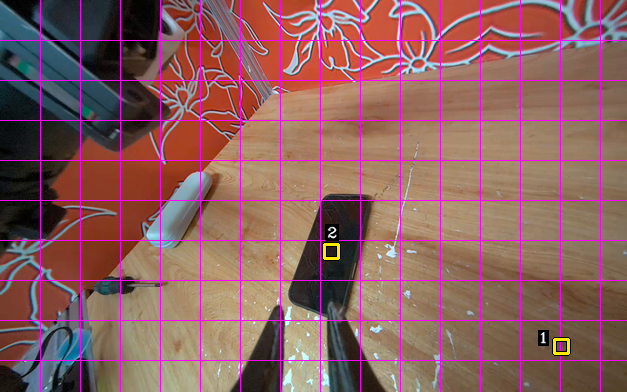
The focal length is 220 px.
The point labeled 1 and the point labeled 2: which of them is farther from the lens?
point labeled 2
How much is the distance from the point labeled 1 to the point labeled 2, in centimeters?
19.7
